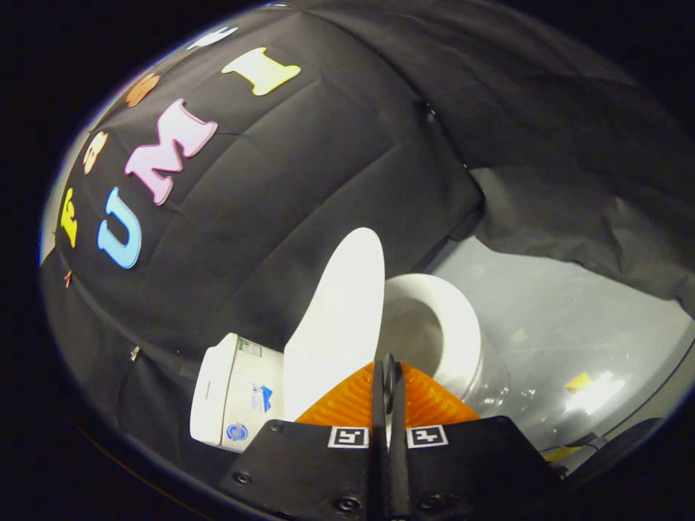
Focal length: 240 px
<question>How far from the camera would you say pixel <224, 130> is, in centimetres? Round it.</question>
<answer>around 54 cm</answer>
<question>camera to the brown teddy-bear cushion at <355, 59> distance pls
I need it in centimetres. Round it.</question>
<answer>brown teddy-bear cushion not visible</answer>
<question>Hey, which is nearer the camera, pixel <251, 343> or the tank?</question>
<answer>the tank</answer>
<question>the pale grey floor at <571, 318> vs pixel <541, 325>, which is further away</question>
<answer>pixel <541, 325></answer>
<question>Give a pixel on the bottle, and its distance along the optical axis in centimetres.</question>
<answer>not in the image</answer>
